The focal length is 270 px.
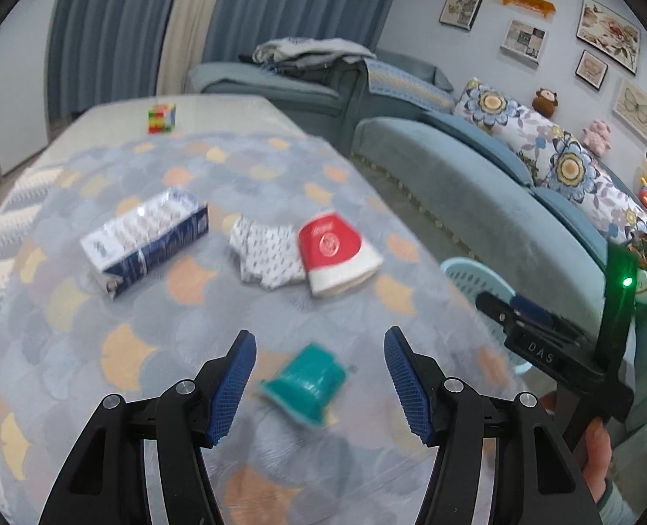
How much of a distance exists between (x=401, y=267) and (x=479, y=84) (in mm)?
1523

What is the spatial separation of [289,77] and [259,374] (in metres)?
1.46

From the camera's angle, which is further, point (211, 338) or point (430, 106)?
point (430, 106)

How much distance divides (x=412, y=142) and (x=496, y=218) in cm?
44.1

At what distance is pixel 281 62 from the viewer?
114.0cm

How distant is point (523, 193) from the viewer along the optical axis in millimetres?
804

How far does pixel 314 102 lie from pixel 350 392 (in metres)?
1.28

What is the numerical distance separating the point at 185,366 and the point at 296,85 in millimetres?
1308

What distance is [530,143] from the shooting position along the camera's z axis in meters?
0.93

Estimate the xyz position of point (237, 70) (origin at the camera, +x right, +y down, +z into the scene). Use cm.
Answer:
(-45.5, -103.2, 111.3)

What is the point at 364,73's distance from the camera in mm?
993

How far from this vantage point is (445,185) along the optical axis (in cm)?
84.4

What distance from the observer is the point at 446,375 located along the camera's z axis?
22.2 cm

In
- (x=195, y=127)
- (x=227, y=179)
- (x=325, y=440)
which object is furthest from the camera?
(x=195, y=127)

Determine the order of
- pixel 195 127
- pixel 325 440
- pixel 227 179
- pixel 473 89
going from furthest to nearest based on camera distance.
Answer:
1. pixel 473 89
2. pixel 195 127
3. pixel 227 179
4. pixel 325 440

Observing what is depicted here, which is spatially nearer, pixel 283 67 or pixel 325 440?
pixel 325 440

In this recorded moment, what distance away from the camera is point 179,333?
0.19 metres

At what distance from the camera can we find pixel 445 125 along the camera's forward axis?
3.642ft

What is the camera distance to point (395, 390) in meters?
0.20

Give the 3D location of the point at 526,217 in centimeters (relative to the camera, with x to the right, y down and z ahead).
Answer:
(64.7, -14.9, 66.9)

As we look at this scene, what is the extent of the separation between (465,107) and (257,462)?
1678 millimetres

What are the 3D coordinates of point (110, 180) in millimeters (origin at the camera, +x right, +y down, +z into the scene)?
(-309, -122, 286)

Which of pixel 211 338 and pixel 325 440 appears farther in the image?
pixel 211 338
